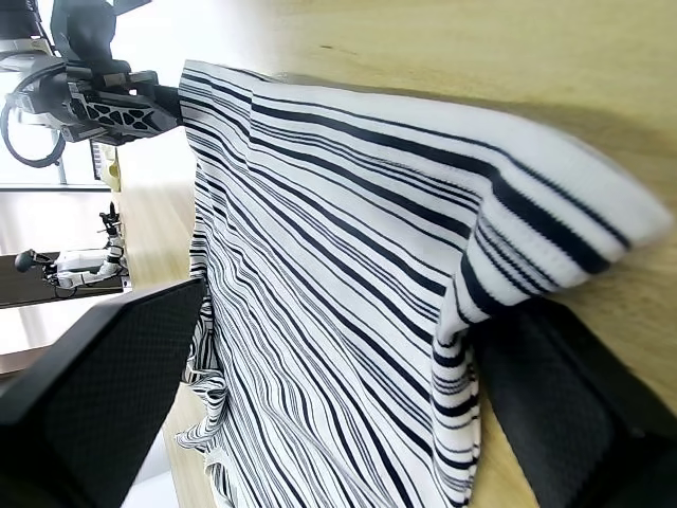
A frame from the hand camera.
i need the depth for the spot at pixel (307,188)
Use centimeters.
Depth: 14.4 cm.
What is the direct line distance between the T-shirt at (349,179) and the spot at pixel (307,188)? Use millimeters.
Best guess: 30 mm.
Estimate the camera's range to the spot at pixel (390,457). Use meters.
Around 0.123 m.
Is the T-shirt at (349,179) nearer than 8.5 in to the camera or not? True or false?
true
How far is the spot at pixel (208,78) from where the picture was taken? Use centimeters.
Its depth is about 21.5 cm.
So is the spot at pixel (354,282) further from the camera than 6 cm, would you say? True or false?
true
